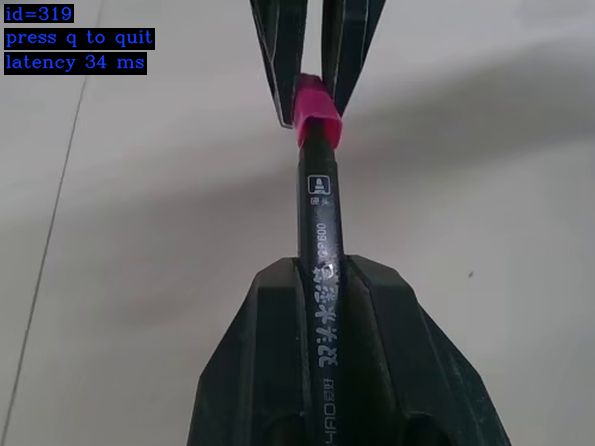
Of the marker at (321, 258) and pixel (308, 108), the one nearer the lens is the marker at (321, 258).
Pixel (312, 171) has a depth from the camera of 0.10 m.
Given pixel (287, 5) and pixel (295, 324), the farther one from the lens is pixel (287, 5).
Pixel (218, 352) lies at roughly 0.07 m from the camera.
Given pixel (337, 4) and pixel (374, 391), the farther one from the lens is pixel (337, 4).
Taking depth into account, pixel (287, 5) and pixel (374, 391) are 0.10 m apart.
